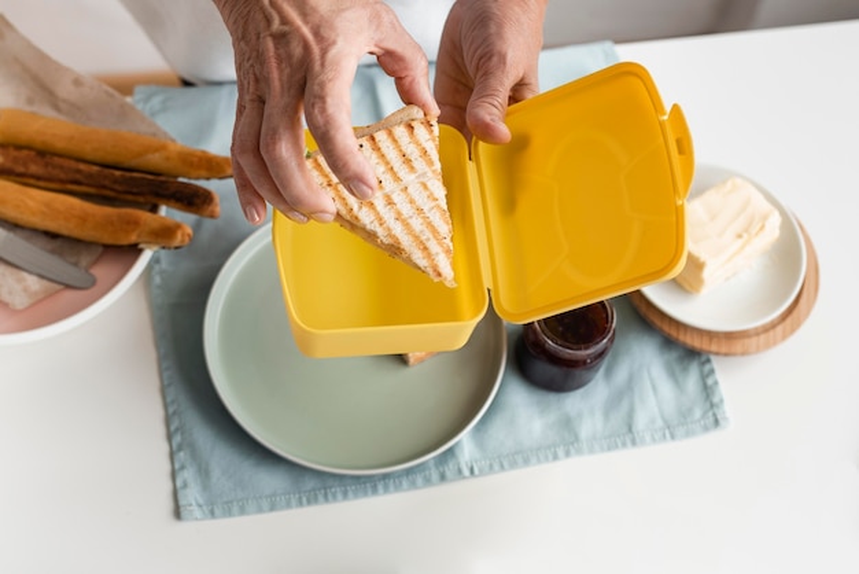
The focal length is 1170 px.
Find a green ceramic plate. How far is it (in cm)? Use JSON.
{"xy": [336, 389], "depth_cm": 91.2}
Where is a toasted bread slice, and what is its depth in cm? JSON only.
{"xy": [399, 194], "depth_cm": 80.6}
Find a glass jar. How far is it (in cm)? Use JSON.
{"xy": [567, 348], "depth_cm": 86.7}
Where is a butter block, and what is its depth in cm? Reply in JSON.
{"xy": [726, 234], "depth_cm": 92.7}
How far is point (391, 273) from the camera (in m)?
0.87
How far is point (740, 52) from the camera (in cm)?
109.5
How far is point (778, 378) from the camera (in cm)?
93.6
